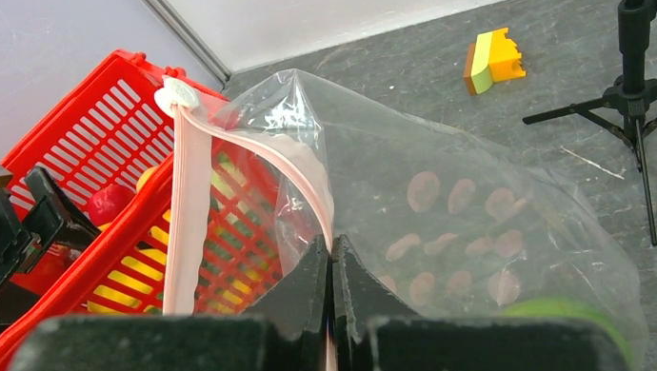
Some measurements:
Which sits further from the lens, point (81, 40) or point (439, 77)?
Point (81, 40).
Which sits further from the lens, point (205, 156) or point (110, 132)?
Point (110, 132).
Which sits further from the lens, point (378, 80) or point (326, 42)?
Point (326, 42).
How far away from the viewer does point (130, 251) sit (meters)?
0.313m.
